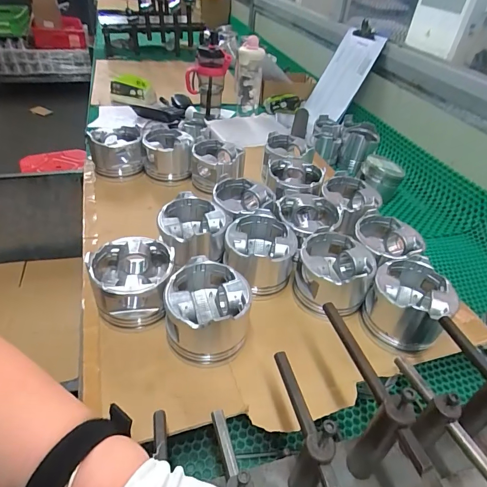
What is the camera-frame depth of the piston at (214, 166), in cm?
72.8
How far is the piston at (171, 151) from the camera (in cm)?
73.6
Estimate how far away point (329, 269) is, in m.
0.471
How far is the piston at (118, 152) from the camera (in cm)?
75.5
